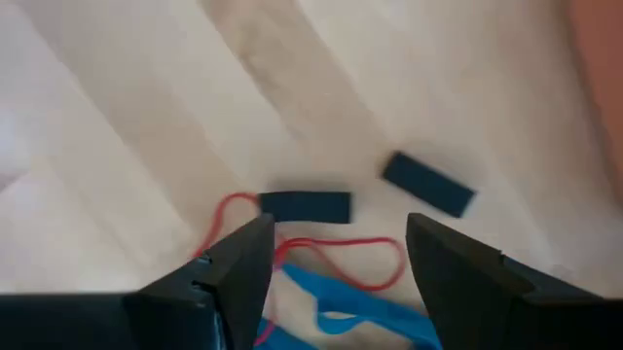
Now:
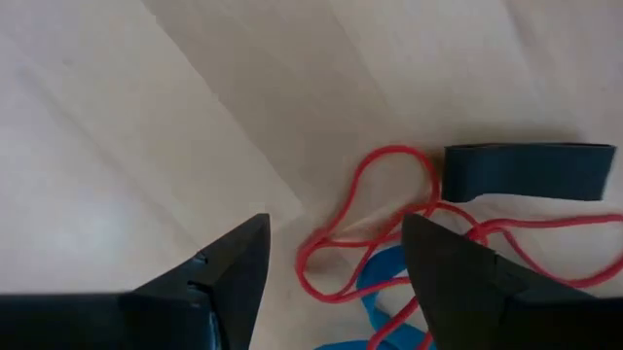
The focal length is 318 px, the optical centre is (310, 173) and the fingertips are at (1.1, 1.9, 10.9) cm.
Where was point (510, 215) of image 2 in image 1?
[309, 235]
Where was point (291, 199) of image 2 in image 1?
[183, 225]
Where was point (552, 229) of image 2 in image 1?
[345, 247]
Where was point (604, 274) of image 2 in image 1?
[388, 280]
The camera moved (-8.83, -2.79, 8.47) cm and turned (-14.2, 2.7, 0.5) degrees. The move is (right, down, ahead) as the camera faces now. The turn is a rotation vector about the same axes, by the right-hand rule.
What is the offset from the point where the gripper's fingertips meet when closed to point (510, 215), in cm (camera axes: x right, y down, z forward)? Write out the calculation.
Match in image 1: (309, 235)
Lens distortion: small
Corrected for the turn = (309, 235) rotated by (14.2, -2.7, -0.5) degrees = (294, 155)
Shift in x = 294 − 510 = -216 px
Pixels from centre = 294 − 310 = -16 px
Depth = (focal length × move right − pixels from centre × move ahead) / shift = (318 × (-8.83) − (-16) × 8.47) / (-216) = (-2807.94 − (-135.52)) / (-216) = -2672.42 / (-216) = 12.4 cm
Right of the camera = (x − centre x) × depth / focal length = (510 − 310) × 12.4 / 318 = 7.8 cm
Down from the camera = (y − centre y) × depth / focal length = (215 − 173) × 12.4 / 318 = 1.6 cm
From the fingertips = (right, down, depth) − fingertips = (7.8, 1.6, 12.4) − (1.1, 1.9, 10.9) = (6.7, -0.3, 1.5) cm
Between the fingers? no
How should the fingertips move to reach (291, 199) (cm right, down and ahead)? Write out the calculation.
Match in image 1: (183, 225)
Lens distortion: small
Corrected for the turn = (183, 225) rotated by (14.2, -2.7, -0.5) degrees = (167, 147)
Shift in x = 167 − 291 = -124 px
Pixels from centre = 167 − 310 = -143 px
Depth = (focal length × move right − pixels from centre × move ahead) / shift = (318 × (-8.83) − (-143) × 8.47) / (-124) = (-2807.94 − (-1211.21)) / (-124) = -1596.73 / (-124) = 12.9 cm
Right of the camera = (x − centre x) × depth / focal length = (291 − 310) × 12.9 / 318 = -0.8 cm
Down from the camera = (y − centre y) × depth / focal length = (199 − 173) × 12.9 / 318 = 1.1 cm
From the fingertips = (right, down, depth) − fingertips = (-0.8, 1.1, 12.9) − (1.1, 1.9, 10.9) = (-1.9, -0.8, 2.0) cm
Between the fingers? no
